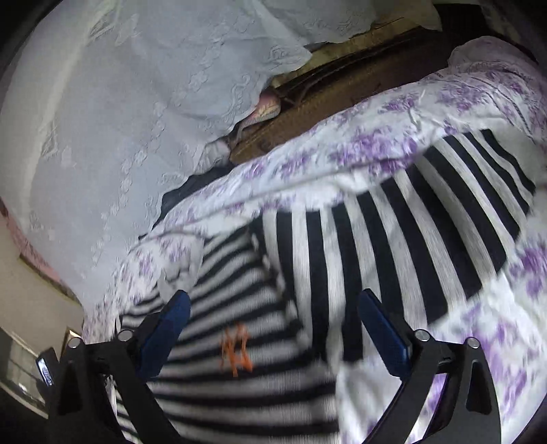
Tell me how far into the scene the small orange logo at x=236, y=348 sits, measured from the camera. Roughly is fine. 16 cm
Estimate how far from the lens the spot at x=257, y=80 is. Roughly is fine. 35 cm
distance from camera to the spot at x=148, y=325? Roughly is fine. 7 cm
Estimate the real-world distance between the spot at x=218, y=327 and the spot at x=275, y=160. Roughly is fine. 21 cm
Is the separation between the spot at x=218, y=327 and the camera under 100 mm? No
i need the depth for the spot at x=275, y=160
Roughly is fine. 27 cm
